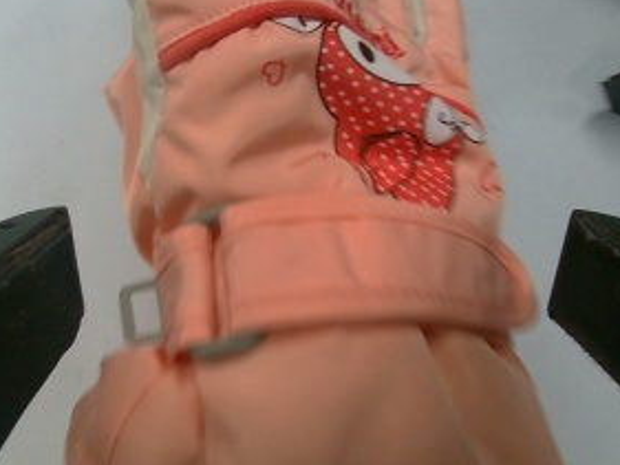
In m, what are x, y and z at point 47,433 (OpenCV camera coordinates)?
(-0.084, 0.064, 0.147)

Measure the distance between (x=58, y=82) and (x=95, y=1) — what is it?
4.5 centimetres

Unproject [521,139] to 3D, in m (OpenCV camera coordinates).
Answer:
(0.086, -0.038, 0.200)

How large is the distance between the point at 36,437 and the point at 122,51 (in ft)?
0.497

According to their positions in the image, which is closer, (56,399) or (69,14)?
(56,399)

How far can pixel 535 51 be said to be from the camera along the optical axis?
8.51 inches

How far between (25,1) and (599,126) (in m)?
0.253

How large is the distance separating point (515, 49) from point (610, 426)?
155 mm

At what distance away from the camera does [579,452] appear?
0.524 feet

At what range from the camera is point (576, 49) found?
219 mm

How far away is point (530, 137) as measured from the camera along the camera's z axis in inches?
7.90

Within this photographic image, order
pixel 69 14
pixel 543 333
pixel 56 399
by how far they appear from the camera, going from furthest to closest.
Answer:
pixel 69 14 > pixel 543 333 > pixel 56 399

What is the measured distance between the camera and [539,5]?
8.90 inches

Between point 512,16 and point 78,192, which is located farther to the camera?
point 512,16

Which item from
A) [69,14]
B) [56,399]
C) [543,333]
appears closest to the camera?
[56,399]

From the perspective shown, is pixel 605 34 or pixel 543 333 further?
pixel 605 34

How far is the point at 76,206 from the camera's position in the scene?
0.174 m

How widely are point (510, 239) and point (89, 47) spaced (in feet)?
0.618

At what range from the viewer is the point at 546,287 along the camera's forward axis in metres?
0.179

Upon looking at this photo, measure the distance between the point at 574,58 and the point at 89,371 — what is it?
0.235 metres

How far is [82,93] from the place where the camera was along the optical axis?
191 millimetres

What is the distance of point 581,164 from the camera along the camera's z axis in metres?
0.198

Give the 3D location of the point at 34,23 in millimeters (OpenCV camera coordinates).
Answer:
(-120, -91, 201)
